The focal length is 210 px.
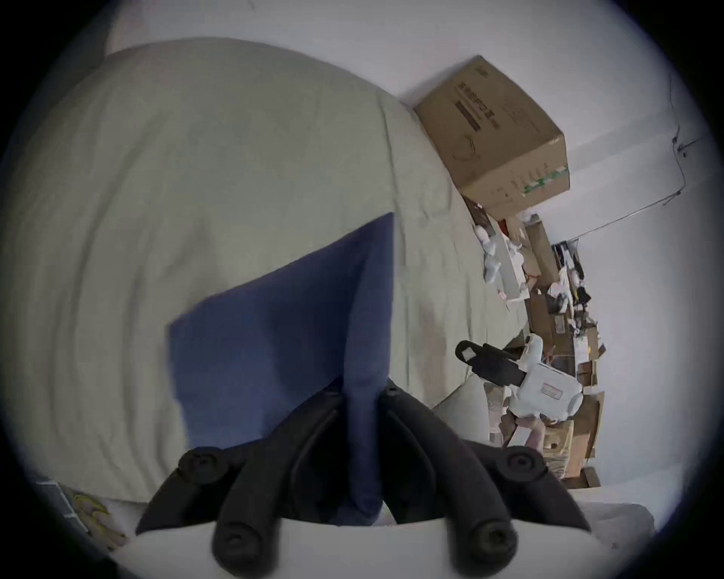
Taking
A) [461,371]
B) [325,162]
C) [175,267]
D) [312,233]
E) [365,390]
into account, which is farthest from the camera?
[461,371]

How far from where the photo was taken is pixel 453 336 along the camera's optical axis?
438mm

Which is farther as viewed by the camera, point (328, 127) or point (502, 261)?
point (502, 261)

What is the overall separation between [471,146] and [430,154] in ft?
0.600

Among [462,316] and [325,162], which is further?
[462,316]

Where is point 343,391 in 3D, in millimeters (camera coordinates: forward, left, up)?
(91, 9, -46)

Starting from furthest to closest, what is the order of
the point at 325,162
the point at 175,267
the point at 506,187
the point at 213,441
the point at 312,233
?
1. the point at 506,187
2. the point at 325,162
3. the point at 312,233
4. the point at 175,267
5. the point at 213,441

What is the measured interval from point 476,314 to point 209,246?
24.24 inches

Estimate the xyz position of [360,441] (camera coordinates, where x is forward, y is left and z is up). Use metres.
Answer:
(0.079, 0.001, -0.066)

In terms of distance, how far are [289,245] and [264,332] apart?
4.70 inches

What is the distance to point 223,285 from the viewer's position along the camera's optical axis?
20.2 centimetres

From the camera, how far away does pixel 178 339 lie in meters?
0.158

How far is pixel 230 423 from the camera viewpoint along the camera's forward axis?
0.158 m

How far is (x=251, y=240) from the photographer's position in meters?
0.235

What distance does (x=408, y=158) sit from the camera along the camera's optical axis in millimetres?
567

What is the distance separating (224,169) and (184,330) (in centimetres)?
22.0

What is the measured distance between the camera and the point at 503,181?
60.3 centimetres

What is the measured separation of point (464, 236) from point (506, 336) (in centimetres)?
42.2

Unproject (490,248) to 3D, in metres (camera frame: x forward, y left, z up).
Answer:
(0.747, -0.509, 0.167)

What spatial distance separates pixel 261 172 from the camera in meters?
0.264

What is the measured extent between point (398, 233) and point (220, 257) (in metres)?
0.320

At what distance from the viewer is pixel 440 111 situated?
2.496 feet

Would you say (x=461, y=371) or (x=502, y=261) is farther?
(x=502, y=261)
